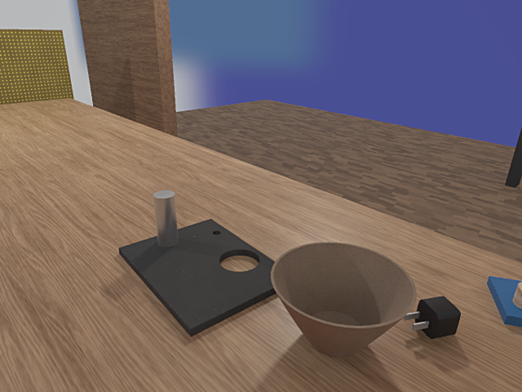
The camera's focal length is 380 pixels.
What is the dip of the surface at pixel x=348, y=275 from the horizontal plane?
61 deg.
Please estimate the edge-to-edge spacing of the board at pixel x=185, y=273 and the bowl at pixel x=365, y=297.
0.04 m.
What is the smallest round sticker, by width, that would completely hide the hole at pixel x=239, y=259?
0.05 m.
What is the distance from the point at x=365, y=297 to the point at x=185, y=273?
0.18 m.
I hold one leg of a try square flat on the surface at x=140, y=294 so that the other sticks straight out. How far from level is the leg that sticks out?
90 deg.
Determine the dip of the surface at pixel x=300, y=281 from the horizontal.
61 deg.
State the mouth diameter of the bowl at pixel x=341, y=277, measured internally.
0.11 m.
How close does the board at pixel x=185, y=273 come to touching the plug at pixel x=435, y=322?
0.11 m.
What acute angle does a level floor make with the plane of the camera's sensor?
67 deg.
